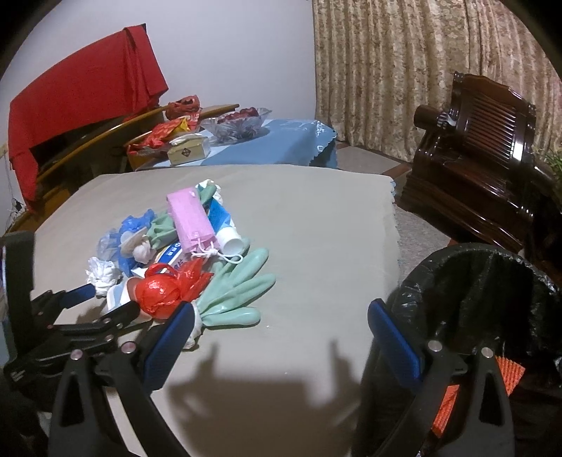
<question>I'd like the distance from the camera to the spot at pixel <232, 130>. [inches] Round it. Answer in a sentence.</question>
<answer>The depth of the spot at pixel <232, 130> is 25 inches.</answer>
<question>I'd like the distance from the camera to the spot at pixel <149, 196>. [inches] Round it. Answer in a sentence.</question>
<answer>The depth of the spot at pixel <149, 196> is 17 inches.</answer>
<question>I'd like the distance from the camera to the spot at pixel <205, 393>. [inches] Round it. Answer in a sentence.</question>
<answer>The depth of the spot at pixel <205, 393> is 6 inches.</answer>
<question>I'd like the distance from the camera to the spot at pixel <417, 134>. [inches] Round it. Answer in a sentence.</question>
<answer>The depth of the spot at pixel <417, 134> is 58 inches.</answer>
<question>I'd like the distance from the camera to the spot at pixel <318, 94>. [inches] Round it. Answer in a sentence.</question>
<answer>The depth of the spot at pixel <318, 94> is 82 inches.</answer>
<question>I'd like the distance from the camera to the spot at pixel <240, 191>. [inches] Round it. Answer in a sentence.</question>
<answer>The depth of the spot at pixel <240, 191> is 15 inches.</answer>
